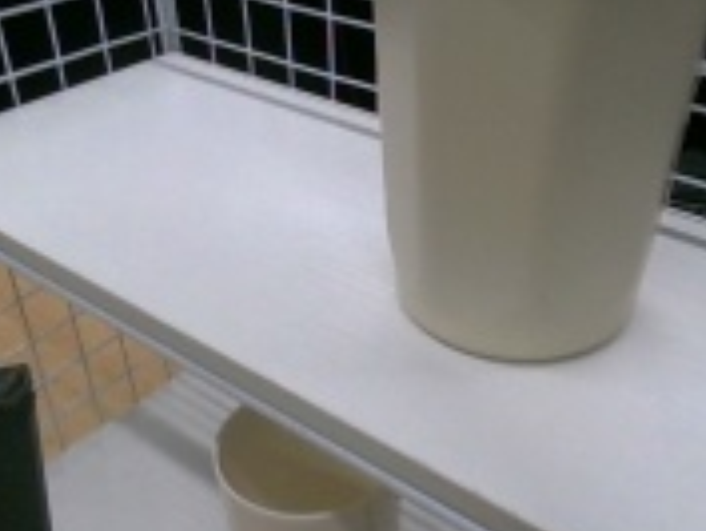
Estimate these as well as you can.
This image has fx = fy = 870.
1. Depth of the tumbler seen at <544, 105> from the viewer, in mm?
The tumbler seen at <544, 105> sits about 183 mm away.
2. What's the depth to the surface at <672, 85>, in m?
Around 0.188 m.
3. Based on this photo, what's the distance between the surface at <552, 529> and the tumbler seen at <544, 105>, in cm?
About 9.0 cm, straight-line.
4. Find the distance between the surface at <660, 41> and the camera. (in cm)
Its depth is about 17.9 cm.
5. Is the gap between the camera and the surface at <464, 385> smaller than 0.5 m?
Yes.
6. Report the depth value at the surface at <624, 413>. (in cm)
Looks like 21.2 cm.
